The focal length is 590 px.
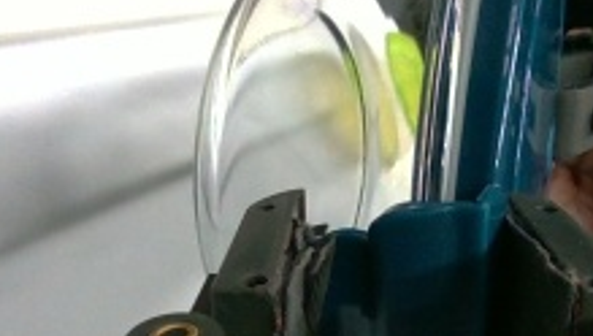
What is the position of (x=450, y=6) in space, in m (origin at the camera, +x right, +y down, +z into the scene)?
(0.027, -0.028, 0.104)

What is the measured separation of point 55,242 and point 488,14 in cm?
19.6

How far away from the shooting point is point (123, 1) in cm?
32.4

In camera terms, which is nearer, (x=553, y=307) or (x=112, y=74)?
(x=553, y=307)

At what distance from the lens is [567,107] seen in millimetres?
193

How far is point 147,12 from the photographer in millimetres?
333

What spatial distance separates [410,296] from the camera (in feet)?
0.315

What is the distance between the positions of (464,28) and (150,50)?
263 mm

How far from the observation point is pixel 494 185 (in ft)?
0.329

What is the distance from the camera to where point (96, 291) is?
0.788 ft

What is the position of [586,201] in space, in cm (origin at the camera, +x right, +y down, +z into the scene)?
(14.7, 1.7, 28.6)

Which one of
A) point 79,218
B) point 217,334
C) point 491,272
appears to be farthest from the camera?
point 79,218

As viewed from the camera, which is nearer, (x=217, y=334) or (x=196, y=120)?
(x=217, y=334)

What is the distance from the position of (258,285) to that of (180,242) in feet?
0.680

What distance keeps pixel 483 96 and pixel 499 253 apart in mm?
28

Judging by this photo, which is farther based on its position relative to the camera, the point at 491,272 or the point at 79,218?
the point at 79,218

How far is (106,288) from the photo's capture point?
9.62 inches

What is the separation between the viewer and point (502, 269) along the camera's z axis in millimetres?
95

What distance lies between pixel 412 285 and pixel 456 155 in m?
0.024

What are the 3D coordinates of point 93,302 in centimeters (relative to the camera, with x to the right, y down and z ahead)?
(-8.0, 5.4, 23.7)

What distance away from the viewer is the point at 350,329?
0.113 m

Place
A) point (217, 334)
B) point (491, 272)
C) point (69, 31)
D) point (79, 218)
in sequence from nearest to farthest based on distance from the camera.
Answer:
point (217, 334)
point (491, 272)
point (79, 218)
point (69, 31)
